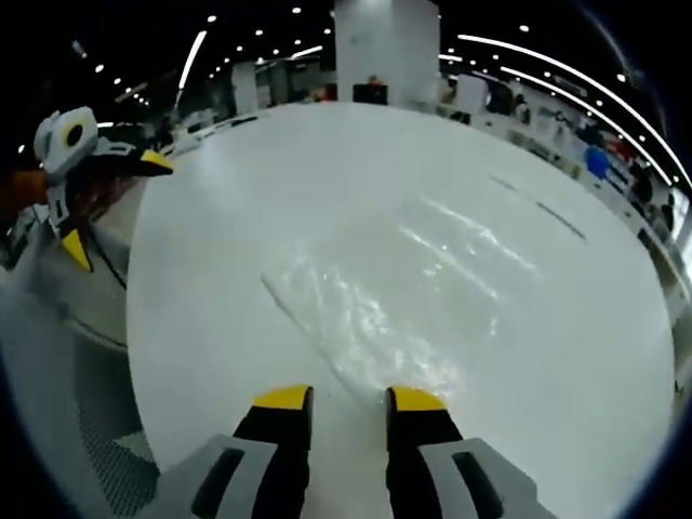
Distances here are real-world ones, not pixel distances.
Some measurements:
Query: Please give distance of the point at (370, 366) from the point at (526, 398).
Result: Looks like 120 mm.
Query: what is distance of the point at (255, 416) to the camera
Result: 72 mm, roughly.
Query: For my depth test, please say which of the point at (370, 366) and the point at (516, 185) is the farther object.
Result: That would be the point at (516, 185).
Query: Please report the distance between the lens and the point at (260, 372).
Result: Looks like 132 mm.
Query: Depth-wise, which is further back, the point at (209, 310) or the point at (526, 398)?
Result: The point at (209, 310), by depth.
